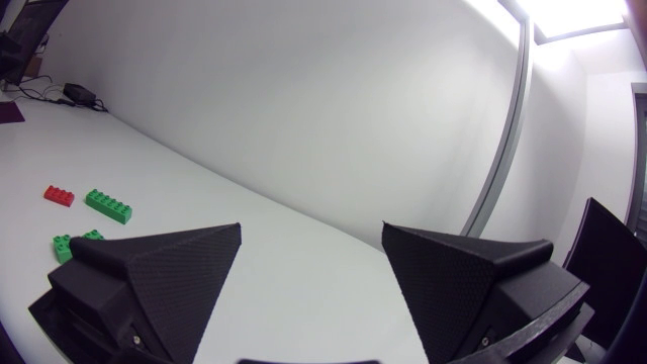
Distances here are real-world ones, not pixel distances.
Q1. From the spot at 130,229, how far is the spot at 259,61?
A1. It comes to 0.661 m.

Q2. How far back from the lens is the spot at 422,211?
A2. Looks like 0.820 m.

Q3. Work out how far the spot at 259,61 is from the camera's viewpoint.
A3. Roughly 0.725 m from the viewpoint.

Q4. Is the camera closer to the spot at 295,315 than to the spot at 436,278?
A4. No

